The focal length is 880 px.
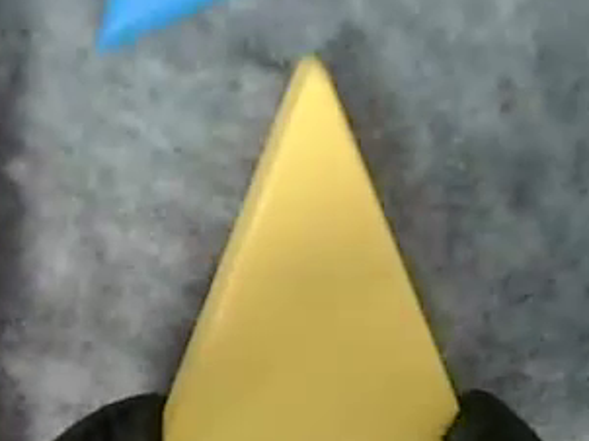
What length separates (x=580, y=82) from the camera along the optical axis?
0.107 meters

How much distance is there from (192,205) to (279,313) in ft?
0.061

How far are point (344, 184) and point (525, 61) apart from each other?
2.6 cm

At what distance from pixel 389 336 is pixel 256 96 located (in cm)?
3.4

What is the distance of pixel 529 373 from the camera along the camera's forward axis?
119 millimetres

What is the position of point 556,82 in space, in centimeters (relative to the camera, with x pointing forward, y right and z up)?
(10.7, 3.1, 1.6)

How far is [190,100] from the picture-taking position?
0.109m

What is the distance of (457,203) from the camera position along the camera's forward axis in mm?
112

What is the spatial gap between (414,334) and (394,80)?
3.1 cm

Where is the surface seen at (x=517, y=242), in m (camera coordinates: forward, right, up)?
(0.113, 0.029, -0.003)

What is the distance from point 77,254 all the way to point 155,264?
0.010 meters

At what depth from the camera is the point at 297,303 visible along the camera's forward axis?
0.106m

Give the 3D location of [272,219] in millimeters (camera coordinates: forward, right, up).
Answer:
(103, -3, 0)

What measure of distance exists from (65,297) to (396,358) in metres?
0.045

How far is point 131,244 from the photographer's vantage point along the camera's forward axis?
0.115 m

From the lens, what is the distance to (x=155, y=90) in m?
0.109

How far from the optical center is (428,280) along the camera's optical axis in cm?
11.5

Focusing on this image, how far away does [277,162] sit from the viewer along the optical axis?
0.332ft
